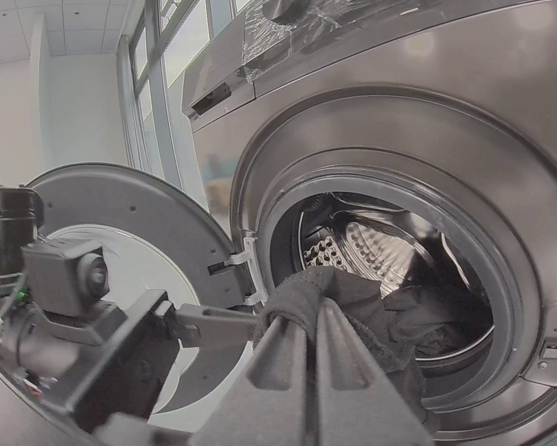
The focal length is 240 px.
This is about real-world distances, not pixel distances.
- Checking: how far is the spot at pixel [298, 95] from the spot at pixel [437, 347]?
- 402 mm
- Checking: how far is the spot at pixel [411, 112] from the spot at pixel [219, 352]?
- 428 mm
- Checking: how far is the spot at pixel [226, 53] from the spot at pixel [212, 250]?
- 268 mm
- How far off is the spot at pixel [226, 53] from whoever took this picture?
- 247 mm
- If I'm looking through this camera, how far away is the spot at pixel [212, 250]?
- 348 mm
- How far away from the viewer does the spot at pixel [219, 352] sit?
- 384 mm
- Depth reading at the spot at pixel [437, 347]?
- 308 mm
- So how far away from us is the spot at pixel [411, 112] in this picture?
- 136 mm
